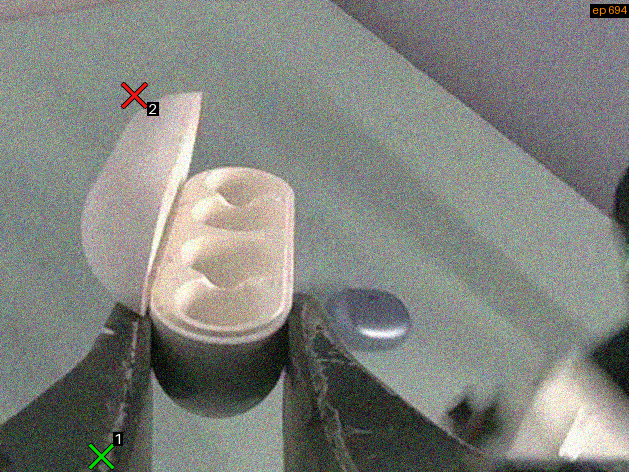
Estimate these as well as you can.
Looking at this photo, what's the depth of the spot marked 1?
It's about 7.5 cm away.
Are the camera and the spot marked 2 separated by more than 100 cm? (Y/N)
N
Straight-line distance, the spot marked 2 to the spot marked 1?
Roughly 62.5 cm.
